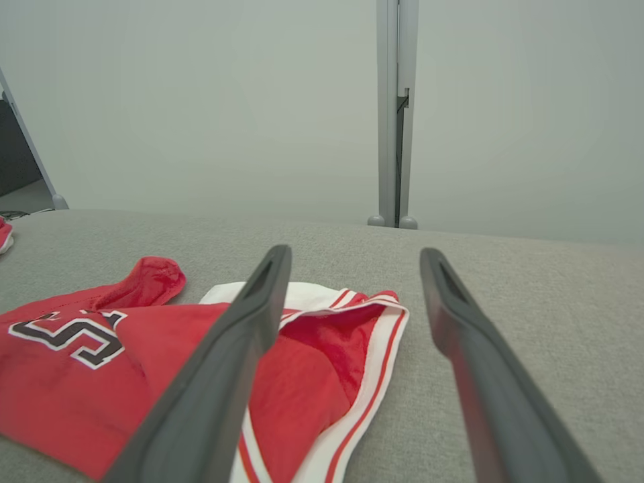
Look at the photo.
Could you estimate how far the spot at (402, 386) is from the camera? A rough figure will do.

approximately 21 cm

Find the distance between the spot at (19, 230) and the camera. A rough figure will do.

approximately 51 cm

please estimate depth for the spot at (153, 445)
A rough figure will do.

approximately 6 cm

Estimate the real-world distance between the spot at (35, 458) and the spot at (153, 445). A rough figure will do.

approximately 22 cm

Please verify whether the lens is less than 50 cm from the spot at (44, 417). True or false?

true

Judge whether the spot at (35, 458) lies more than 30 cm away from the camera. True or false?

false

